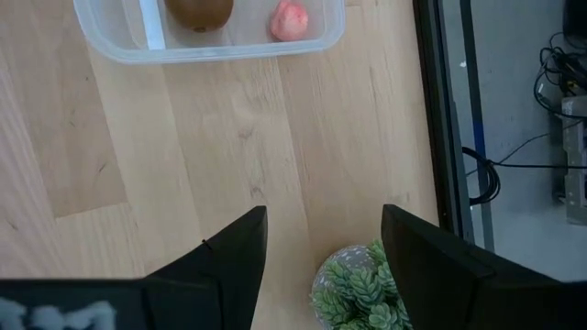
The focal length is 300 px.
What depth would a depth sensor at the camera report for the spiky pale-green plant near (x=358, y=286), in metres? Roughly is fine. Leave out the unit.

0.20

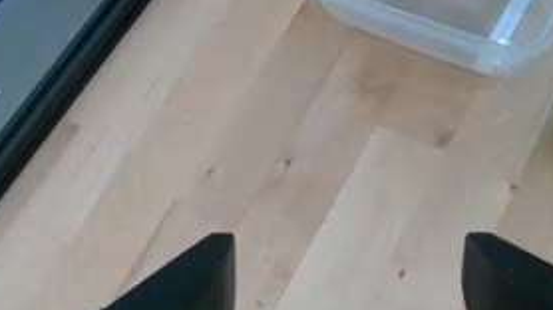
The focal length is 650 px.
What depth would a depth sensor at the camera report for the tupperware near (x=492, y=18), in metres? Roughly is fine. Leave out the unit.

0.43

